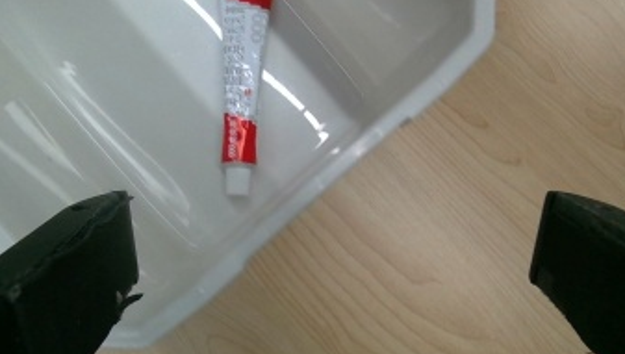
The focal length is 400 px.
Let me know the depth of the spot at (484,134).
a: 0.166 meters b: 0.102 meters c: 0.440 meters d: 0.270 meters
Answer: d
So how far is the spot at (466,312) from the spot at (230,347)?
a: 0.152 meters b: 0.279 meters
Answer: a
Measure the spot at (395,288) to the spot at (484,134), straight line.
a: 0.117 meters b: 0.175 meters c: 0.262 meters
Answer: a
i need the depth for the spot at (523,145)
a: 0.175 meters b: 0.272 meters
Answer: b
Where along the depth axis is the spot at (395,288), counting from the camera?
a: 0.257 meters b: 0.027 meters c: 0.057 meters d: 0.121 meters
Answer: a
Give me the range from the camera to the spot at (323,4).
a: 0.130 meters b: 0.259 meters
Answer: b
